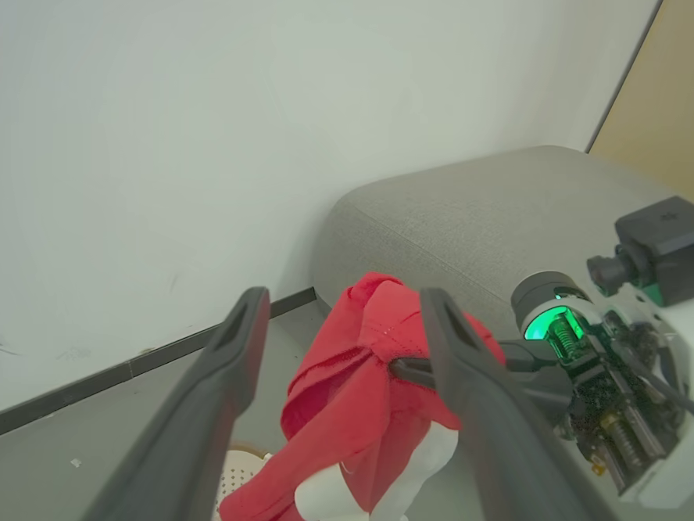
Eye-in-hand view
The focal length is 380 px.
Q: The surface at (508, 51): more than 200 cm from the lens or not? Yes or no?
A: no
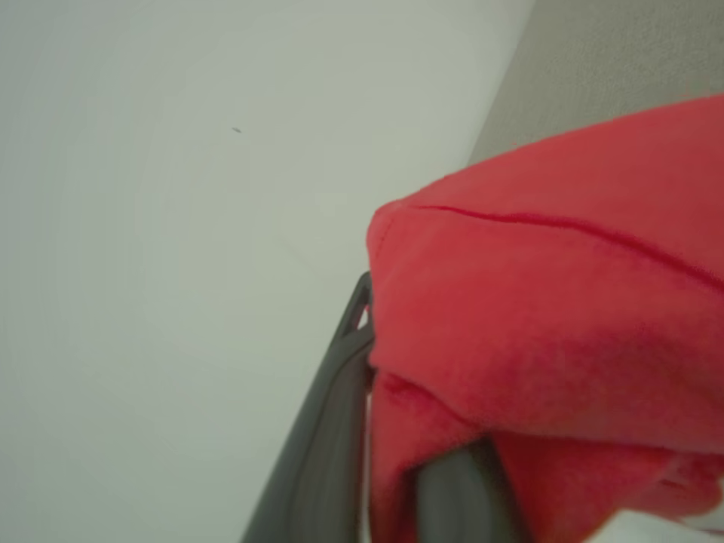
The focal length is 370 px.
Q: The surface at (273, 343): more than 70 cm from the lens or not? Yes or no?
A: no
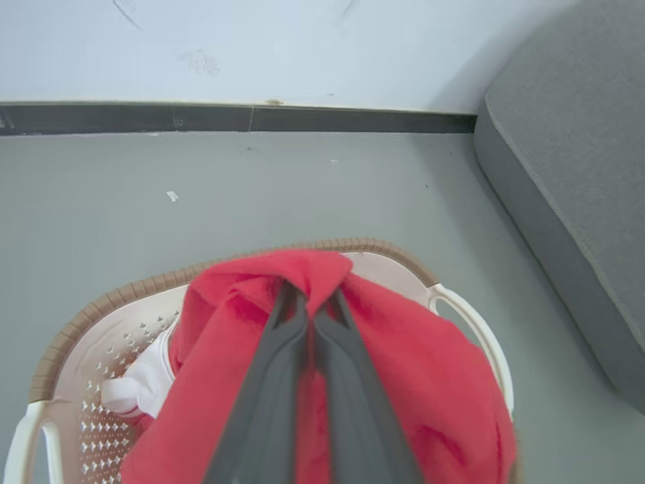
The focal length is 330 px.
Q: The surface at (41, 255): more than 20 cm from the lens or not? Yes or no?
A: yes
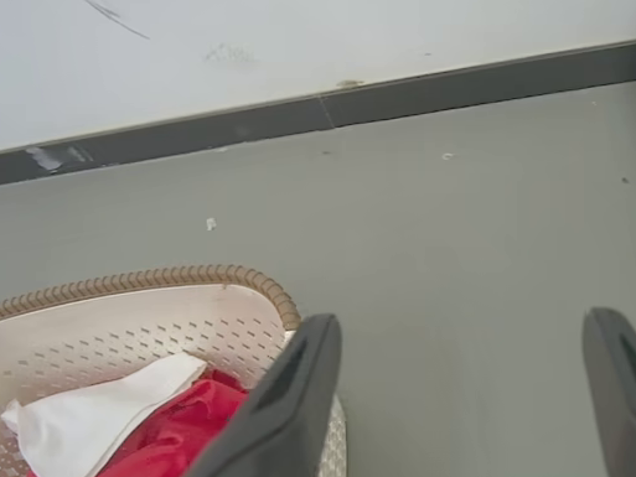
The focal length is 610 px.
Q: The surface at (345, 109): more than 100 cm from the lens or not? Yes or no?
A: no
